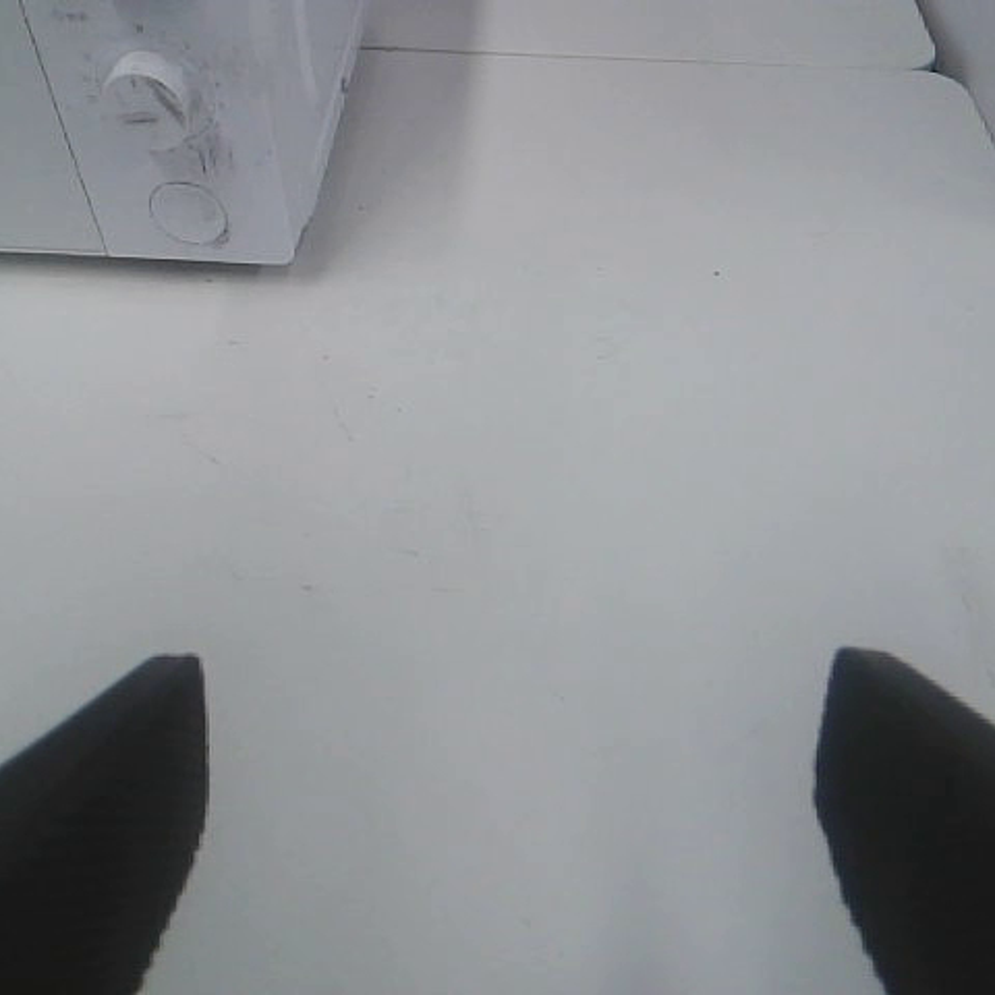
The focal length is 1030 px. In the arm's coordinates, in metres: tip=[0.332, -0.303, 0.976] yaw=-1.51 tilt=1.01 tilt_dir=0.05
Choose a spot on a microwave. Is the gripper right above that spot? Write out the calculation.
Microwave: at (148, 129)
Where the gripper would land: below the picture
Offset right in the picture ≈ -0.146 m
Offset up in the picture ≈ 0.331 m
Picture right, in the arm's axes = (cos(yaw), sin(yaw)) = (cos(-1.51), sin(-1.51)) = (0.061, -0.998)
Picture up, in the arm's axes = (-sin(yaw), cos(yaw)) = (0.998, 0.061)
Move = offset right · picture right + offset up · picture up = -0.146 · (0.061, -0.998) + 0.331 · (0.998, 0.061) = (0.321, 0.166) m
Target = tip + move = (0.332, -0.303) + (0.321, 0.166) = (0.653, -0.137) m
Distance to move = √(0.321² + 0.166²) = 0.361 m
Lined up (within 0.02 m)? 0.361 ≥ 0.02, so no
